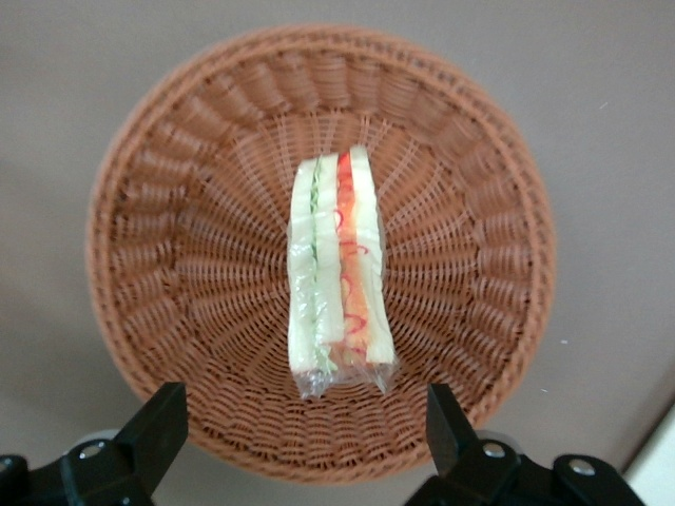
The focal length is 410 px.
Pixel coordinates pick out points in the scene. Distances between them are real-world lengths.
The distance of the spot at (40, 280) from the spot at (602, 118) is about 43 cm.
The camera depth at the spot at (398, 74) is 24 cm.
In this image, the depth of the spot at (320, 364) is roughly 19 cm.
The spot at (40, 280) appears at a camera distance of 32 cm.
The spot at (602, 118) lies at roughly 28 cm from the camera.
